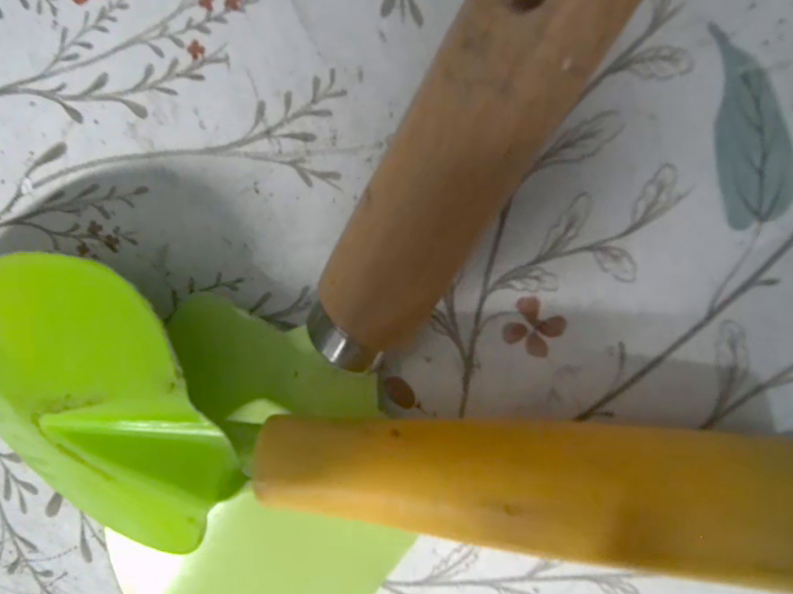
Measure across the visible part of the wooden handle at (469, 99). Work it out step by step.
Actual size ≈ 2.2 cm
Edges: (427, 74), (543, 143)
Apparent size = √((543 - 427)² + (143 - 74)²) = 135 px
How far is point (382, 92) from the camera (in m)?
0.131
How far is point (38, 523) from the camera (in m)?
0.179
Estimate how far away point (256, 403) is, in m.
0.140
